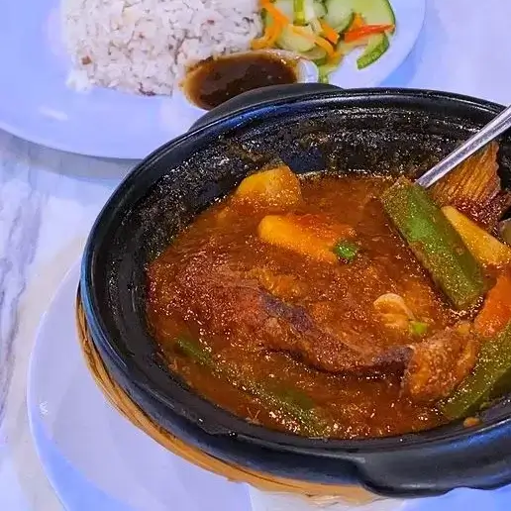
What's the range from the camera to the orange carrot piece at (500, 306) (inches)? That's 20.2 in.
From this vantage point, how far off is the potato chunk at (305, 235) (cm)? Roughly 54.0 cm.
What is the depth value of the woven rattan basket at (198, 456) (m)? Estimated at 0.467 m.
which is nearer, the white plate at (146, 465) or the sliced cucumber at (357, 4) The white plate sits closer.
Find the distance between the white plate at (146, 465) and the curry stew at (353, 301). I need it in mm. Just about 117 mm.
